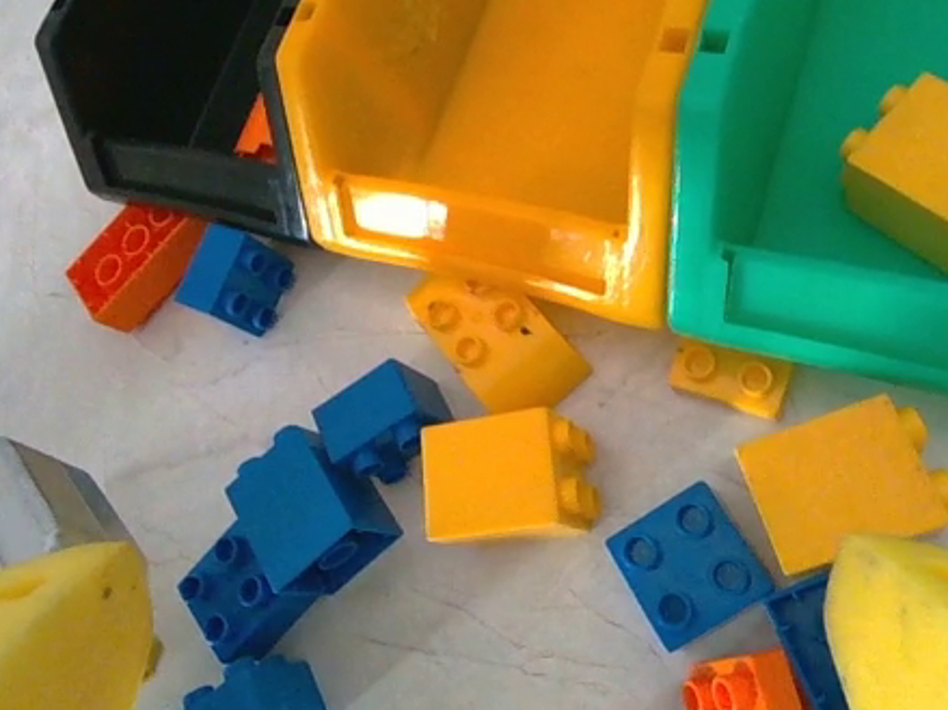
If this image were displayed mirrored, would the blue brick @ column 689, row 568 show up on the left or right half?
Left
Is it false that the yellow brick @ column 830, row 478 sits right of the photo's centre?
No
